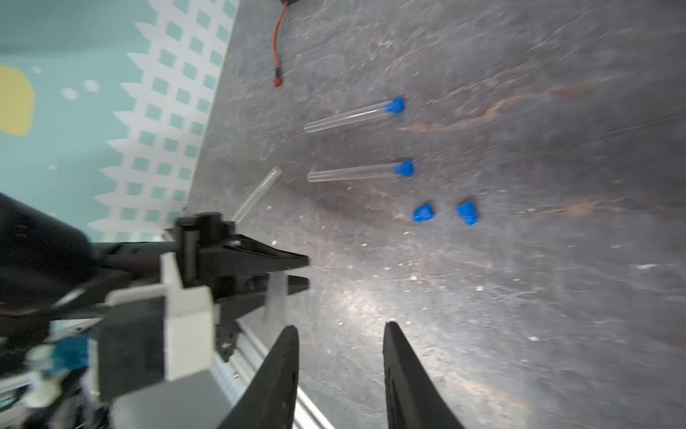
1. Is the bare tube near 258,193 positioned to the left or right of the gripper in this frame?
Looks like left.
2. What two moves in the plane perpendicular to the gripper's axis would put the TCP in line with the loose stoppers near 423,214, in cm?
Go 9 cm to the right and 4 cm down.
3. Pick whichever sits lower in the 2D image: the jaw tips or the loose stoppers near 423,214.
The jaw tips are lower in the 2D image.
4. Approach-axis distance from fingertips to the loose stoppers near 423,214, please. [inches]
The loose stoppers near 423,214: 7 in.
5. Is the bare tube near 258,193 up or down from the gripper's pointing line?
In the gripper's own frame, the vertical direction toward the bare tube near 258,193 is down.
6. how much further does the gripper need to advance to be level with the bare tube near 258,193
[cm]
Roughly 35 cm ahead of the tips.
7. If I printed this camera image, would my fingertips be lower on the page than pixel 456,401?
No.
